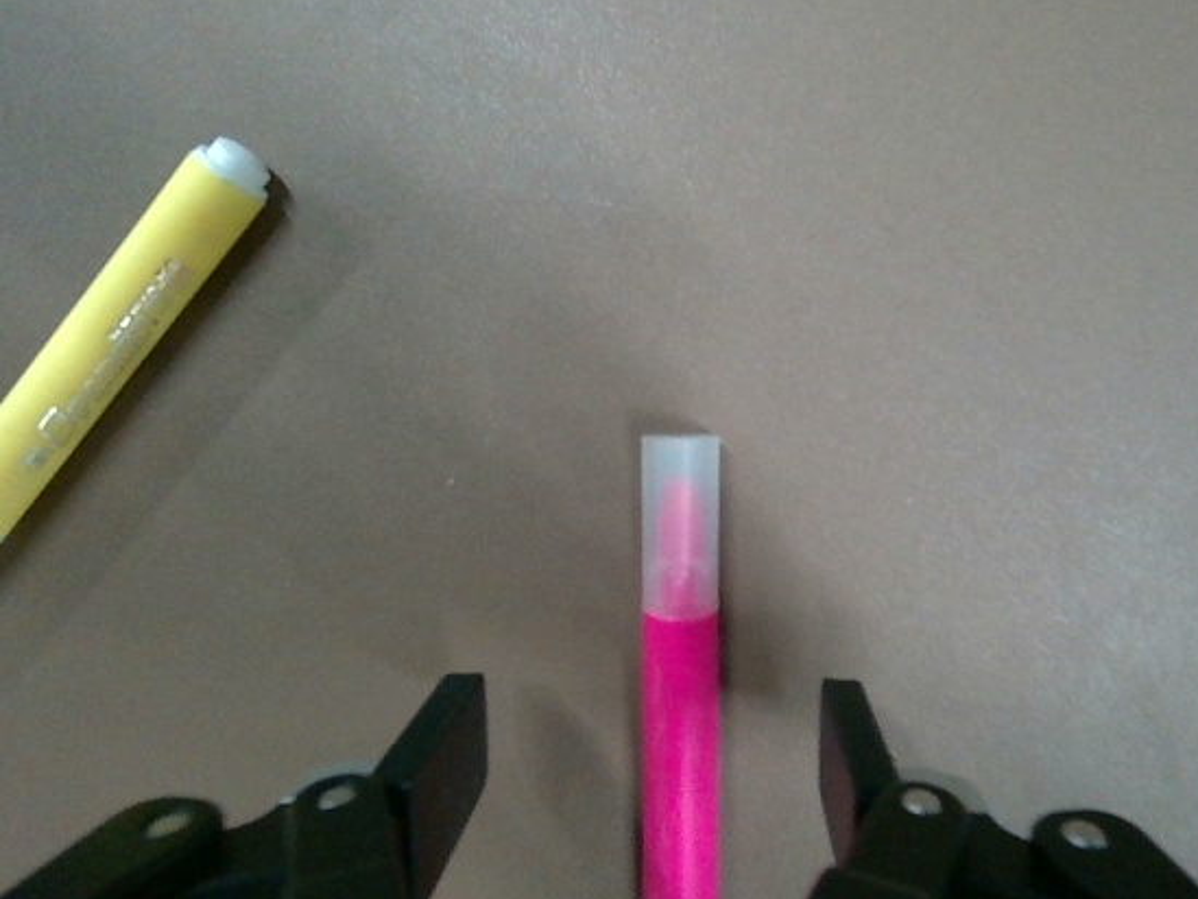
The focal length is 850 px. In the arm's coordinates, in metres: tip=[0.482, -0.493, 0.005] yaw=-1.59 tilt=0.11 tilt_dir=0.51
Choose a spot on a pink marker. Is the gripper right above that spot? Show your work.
Pink marker: pixel (679, 747)
Going straight down, the gripper lands at: (651, 758)
Gap right in the picture ≈ 0.006 m
Gap up in the picture ≈ 0.002 m
Picture right, in the arm's axes = (cos(yaw), sin(yaw)) = (cos(-1.59), sin(-1.59)) = (-0.019, -1.000)
Picture up, in the arm's axes = (-sin(yaw), cos(yaw)) = (1.000, -0.019)
Move = gap right × picture right + gap up × picture up = 0.006 × (-0.019, -1.000) + 0.002 × (1.000, -0.019) = (0.002, -0.006) m
Target = tip + move = (0.482, -0.493) + (0.002, -0.006) = (0.484, -0.499) m
Distance to move = √(0.002² + (-0.006)²) = 0.006 m
Lined up (within 0.02 m)? 0.006 < 0.02, so yes
